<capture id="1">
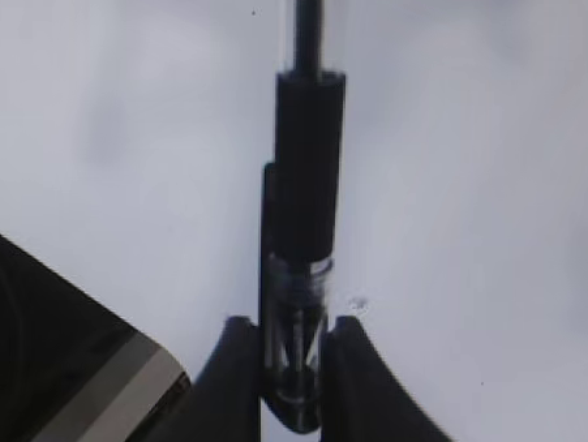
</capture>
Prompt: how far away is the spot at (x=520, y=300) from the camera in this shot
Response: approximately 0.290m

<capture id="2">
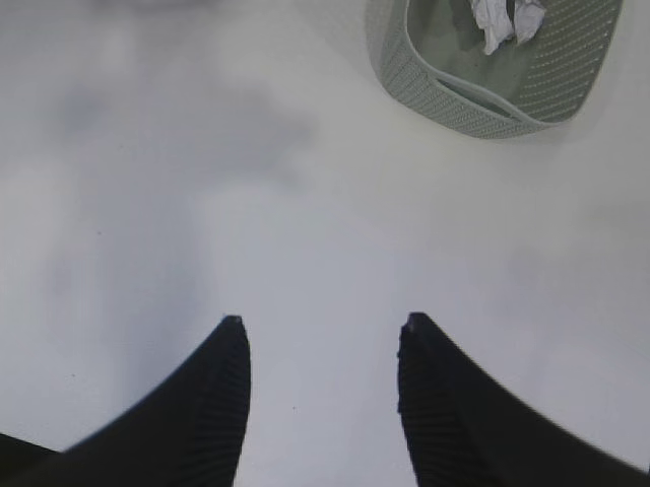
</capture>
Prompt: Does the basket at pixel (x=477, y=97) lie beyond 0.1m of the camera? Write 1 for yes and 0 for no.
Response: 1

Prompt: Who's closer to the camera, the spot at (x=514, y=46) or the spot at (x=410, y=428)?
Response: the spot at (x=410, y=428)

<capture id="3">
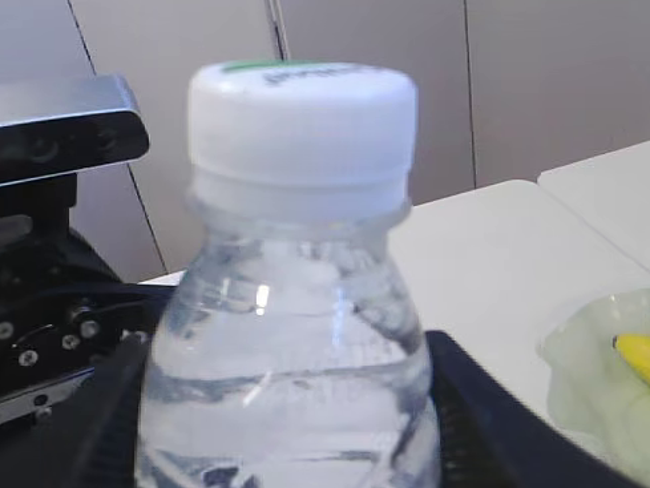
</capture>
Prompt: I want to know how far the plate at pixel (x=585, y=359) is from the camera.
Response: approximately 0.587m

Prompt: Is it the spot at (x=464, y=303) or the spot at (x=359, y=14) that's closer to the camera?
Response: the spot at (x=464, y=303)

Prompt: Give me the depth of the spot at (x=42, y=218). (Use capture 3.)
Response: approximately 0.215m

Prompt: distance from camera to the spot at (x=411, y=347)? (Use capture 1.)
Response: approximately 0.296m

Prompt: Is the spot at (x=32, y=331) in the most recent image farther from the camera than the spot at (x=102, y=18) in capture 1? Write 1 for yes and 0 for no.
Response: 0

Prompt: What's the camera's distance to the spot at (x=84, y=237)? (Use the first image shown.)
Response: approximately 0.289m

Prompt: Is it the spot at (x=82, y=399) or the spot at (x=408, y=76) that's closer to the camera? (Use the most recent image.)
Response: the spot at (x=82, y=399)

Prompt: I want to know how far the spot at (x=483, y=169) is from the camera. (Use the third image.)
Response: approximately 1.630m

